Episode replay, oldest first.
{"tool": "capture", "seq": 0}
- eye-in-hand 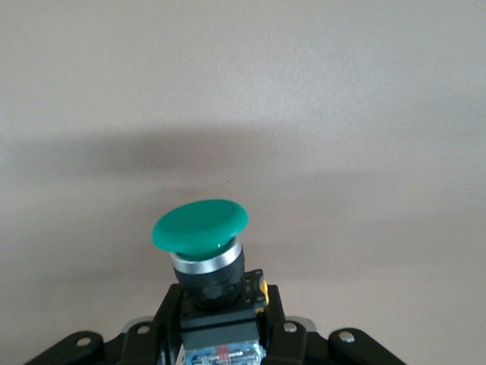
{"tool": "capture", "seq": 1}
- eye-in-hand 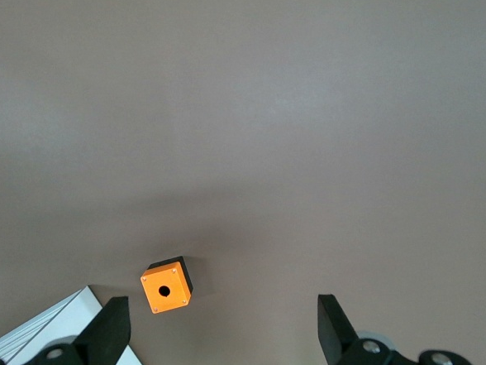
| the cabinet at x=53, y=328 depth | 0.52 m |
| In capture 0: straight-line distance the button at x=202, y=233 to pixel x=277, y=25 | 0.15 m |
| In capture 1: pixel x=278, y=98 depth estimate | 0.61 m |
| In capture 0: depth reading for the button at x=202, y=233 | 0.12 m |
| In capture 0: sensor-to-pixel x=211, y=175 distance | 0.22 m |
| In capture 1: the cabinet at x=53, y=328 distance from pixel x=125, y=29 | 0.54 m |
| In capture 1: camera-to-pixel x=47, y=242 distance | 0.66 m |
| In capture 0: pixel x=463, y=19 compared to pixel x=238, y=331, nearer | Pixel x=238, y=331 |
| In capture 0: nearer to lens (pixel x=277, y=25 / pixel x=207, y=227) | Pixel x=207, y=227 |
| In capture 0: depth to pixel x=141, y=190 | 0.23 m |
